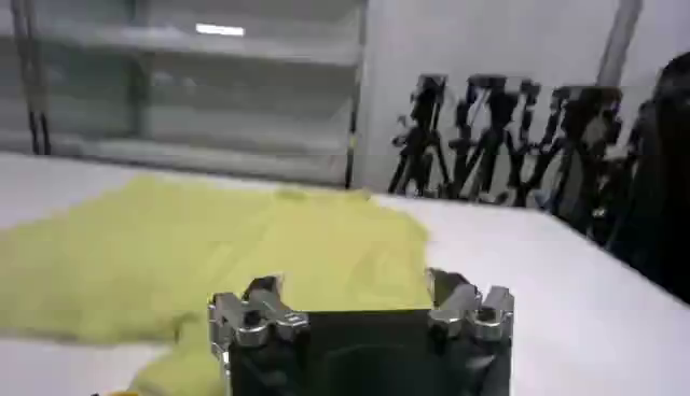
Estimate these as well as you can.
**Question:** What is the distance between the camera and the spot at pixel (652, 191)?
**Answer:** 1168 mm

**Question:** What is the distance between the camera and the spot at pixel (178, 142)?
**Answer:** 1366 mm

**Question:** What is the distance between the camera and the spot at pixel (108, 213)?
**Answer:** 494 mm

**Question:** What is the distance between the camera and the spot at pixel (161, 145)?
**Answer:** 1305 mm

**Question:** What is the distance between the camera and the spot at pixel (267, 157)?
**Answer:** 1273 mm

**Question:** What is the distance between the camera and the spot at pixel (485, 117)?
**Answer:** 1315 mm

